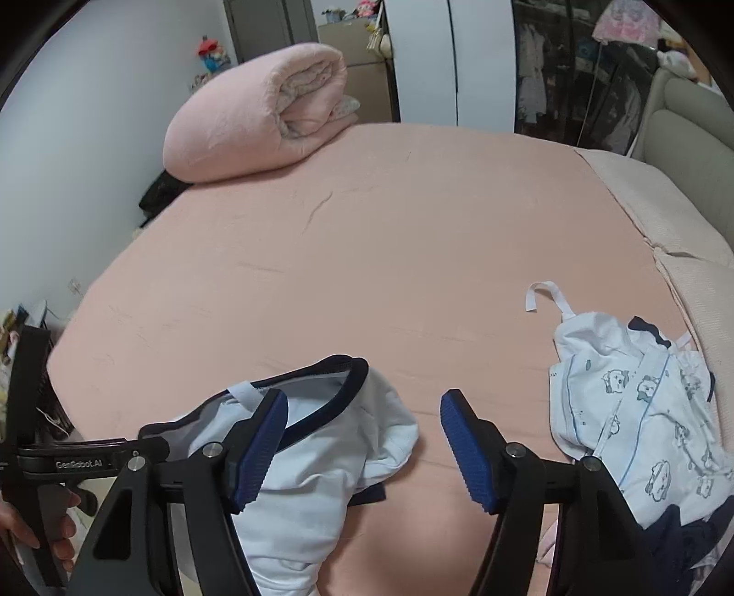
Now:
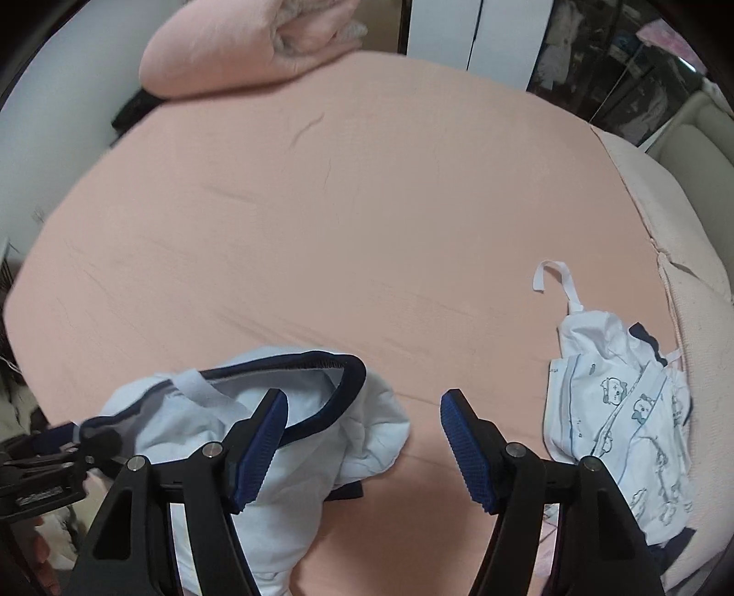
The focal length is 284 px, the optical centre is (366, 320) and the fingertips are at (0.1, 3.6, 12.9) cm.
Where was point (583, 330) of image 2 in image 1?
[575, 334]
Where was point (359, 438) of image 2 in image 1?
[374, 436]
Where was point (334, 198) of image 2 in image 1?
[347, 262]
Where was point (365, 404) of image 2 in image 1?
[376, 405]
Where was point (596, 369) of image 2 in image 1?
[593, 364]
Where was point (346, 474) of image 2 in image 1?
[368, 475]
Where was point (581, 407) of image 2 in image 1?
[582, 400]
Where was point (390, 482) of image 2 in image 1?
[409, 485]
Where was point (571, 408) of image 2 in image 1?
[571, 401]
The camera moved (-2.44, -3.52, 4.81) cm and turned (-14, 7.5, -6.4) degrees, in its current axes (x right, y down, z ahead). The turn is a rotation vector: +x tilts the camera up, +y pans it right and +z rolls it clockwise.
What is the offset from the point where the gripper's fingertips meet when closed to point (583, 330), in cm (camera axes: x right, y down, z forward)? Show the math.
Match in image 1: (575, 334)
Lens distortion: too large to triangulate
Depth: about 21.7 cm
Right of the camera: about 21.1 cm
Down from the camera: about 1.0 cm
From the fingertips = (right, down, depth) - fingertips = (21.1, 1.0, 21.7) - (0.1, 3.6, 12.9) = (21.0, -2.6, 8.8) cm
Between the fingers? no
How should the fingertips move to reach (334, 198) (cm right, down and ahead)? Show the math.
Match in image 1: (347, 262)
Lens distortion: too large to triangulate
Depth: about 30.4 cm
Right of the camera: about -3.7 cm
Down from the camera: about -14.0 cm
From the fingertips = (right, down, depth) - fingertips = (-3.7, -14.0, 30.4) - (0.1, 3.6, 12.9) = (-3.8, -17.6, 17.5) cm
Between the fingers? no
